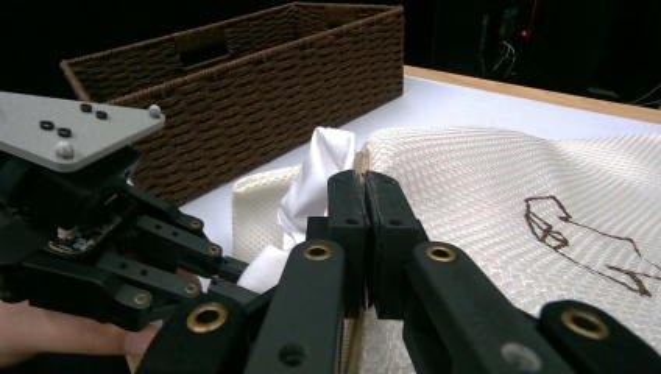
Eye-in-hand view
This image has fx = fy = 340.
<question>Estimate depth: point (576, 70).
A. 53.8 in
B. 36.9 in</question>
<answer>A</answer>
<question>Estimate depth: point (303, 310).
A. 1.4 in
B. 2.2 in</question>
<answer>B</answer>
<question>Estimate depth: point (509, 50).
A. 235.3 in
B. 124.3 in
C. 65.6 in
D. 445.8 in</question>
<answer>C</answer>
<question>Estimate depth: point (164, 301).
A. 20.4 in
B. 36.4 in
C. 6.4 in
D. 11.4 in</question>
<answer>C</answer>
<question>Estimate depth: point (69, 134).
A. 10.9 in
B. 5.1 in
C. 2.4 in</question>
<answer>B</answer>
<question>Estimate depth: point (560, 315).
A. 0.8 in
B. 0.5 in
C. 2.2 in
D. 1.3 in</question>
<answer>C</answer>
